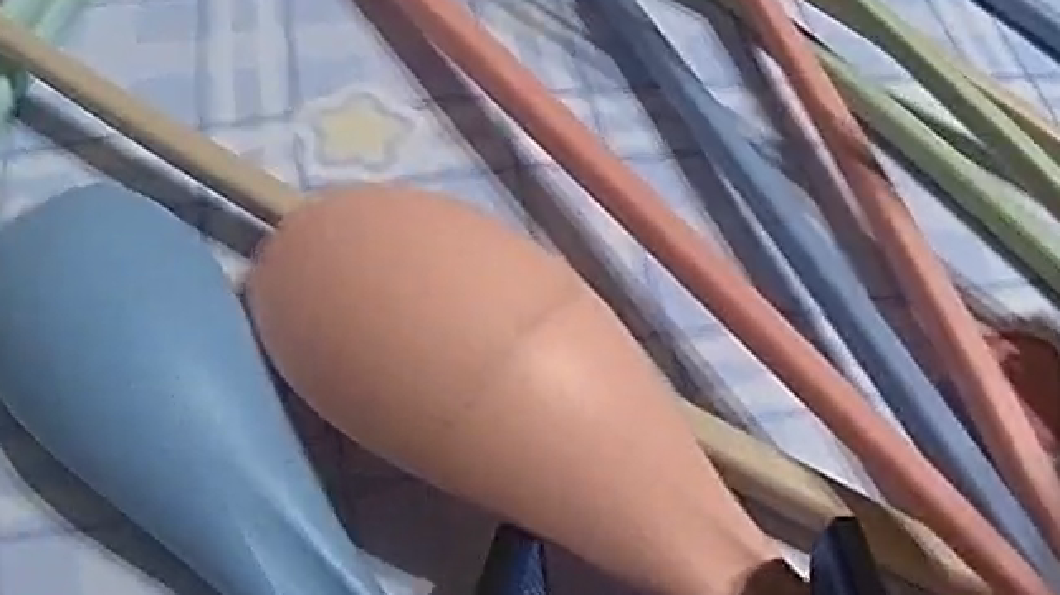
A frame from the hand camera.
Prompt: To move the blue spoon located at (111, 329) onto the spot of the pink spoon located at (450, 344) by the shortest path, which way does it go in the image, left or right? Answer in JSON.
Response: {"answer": "right"}

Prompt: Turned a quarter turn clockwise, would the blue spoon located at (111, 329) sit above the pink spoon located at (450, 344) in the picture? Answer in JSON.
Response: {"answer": "yes"}

